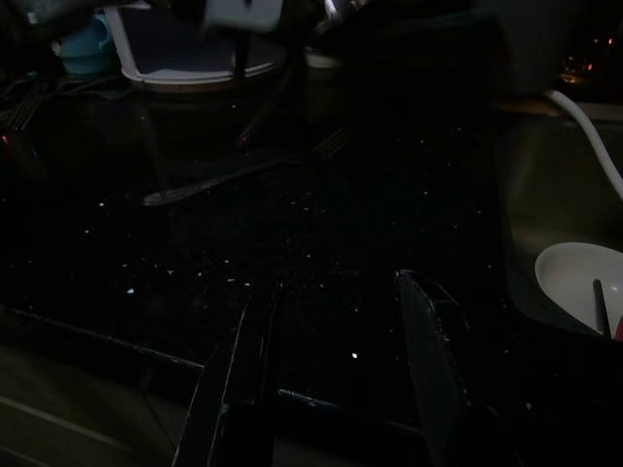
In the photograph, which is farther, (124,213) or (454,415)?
(124,213)

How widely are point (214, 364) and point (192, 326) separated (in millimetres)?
131

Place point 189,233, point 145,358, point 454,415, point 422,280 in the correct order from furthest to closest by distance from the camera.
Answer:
point 189,233, point 145,358, point 422,280, point 454,415

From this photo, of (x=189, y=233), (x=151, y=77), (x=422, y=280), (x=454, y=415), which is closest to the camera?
(x=454, y=415)

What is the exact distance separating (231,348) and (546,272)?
26.7 centimetres

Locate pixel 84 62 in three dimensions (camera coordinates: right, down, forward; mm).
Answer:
(-325, -233, 576)

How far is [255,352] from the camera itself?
3.03 inches

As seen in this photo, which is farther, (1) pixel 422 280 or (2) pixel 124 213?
(2) pixel 124 213

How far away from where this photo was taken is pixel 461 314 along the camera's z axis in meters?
0.087

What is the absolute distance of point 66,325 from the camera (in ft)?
0.662

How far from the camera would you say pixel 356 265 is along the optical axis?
0.236 m

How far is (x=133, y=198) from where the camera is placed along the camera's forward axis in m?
0.308

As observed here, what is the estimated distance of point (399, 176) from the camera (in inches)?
13.21

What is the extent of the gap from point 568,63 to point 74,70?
2.133 ft

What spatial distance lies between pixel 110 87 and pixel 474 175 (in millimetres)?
498

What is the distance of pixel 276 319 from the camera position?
0.090 m

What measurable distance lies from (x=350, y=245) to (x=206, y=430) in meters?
0.196

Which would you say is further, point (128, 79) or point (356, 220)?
point (128, 79)

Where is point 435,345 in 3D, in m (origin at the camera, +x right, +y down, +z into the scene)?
(0.026, 0.025, 0.081)

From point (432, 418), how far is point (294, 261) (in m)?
0.166

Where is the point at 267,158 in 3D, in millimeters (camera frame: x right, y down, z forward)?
(-38, -60, 365)

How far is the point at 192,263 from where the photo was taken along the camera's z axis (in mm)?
242

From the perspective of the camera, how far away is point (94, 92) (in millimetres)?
550
